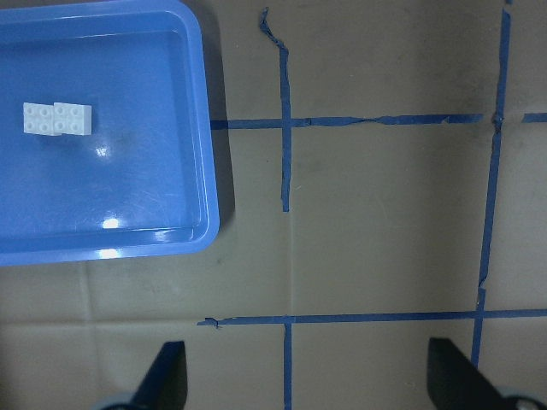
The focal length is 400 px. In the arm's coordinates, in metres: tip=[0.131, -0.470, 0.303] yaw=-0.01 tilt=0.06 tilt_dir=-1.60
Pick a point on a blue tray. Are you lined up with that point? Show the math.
Blue tray: pixel (128, 190)
Going straight down, the gripper lands at: (286, 215)
Error right in the image ≈ -0.181 m
Error up in the image ≈ 0.034 m
Image right, in the arm's axes = (cos(yaw), sin(yaw)) = (cos(-0.01), sin(-0.01)) = (1.000, -0.010)
Image up, in the arm's axes = (-sin(yaw), cos(yaw)) = (0.010, 1.000)
Move = error right × image right + error up × image up = -0.181 × (1.000, -0.010) + 0.034 × (0.010, 1.000) = (-0.181, 0.036) m
Goal = tip + move = (0.131, -0.470) + (-0.181, 0.036) = (-0.050, -0.434) m
Distance to move = √((-0.181)² + 0.036²) = 0.185 m
Lined up (within 0.02 m)? 0.185 ≥ 0.02, so no
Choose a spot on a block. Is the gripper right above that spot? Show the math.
Block: pixel (73, 117)
Going straight down, the gripper lands at: (286, 215)
Error right in the image ≈ -0.226 m
Error up in the image ≈ 0.115 m
Image right, in the arm's axes = (cos(yaw), sin(yaw)) = (cos(-0.01), sin(-0.01)) = (1.000, -0.010)
Image up, in the arm's axes = (-sin(yaw), cos(yaw)) = (0.010, 1.000)
Move = error right × image right + error up × image up = -0.226 × (1.000, -0.010) + 0.115 × (0.010, 1.000) = (-0.225, 0.117) m
Goal = tip + move = (0.131, -0.470) + (-0.225, 0.117) = (-0.094, -0.353) m
Distance to move = √((-0.225)² + 0.117²) = 0.254 m
Lined up (within 0.02 m)? 0.254 ≥ 0.02, so no
